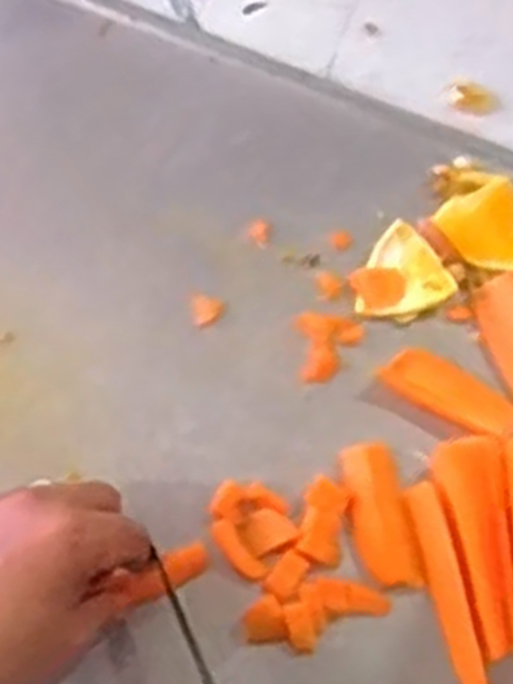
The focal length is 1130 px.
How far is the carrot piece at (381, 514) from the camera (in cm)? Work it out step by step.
Endpoints: (356, 444), (396, 586)
True size ≈ 6.7 cm
Size in pixels = √((396 − 356)² + (586 − 444)²) = 148 px
Distance = focal length × true size / size in pixels = 1130 × 6.7 / 148 = 51.2 cm
